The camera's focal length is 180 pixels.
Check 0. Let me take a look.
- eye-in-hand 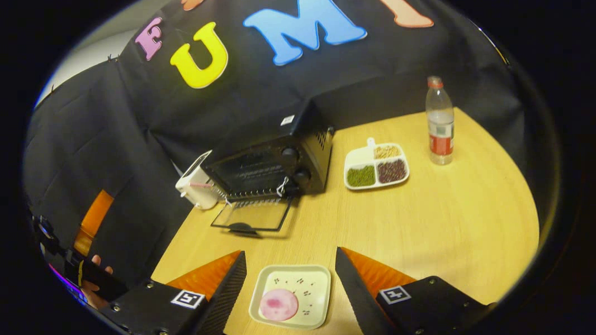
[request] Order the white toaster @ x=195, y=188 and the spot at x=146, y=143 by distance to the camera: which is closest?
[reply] the white toaster @ x=195, y=188
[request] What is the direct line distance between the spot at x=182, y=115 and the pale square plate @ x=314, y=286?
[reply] ~92.4 cm
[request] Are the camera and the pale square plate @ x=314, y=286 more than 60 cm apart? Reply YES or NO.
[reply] NO
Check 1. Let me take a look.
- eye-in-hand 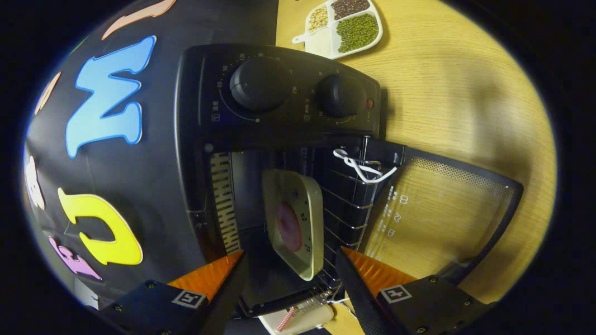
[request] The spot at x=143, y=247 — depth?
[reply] ~31.4 cm
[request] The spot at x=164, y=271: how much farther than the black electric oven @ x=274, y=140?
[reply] ~24.8 cm
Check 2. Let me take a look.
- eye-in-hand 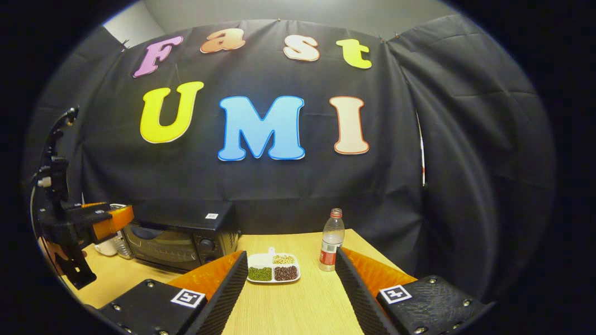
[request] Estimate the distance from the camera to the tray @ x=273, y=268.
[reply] ~43.1 cm
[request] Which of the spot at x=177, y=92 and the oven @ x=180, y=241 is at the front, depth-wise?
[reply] the oven @ x=180, y=241
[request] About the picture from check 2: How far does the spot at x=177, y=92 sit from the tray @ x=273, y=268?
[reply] ~83.9 cm
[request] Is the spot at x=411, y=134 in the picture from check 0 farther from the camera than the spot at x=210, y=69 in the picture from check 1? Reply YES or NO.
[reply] YES
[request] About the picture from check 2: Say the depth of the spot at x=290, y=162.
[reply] ~64.8 cm
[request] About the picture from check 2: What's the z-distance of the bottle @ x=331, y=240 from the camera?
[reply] ~41.8 cm
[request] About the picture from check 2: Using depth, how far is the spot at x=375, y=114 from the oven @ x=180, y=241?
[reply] ~85.7 cm
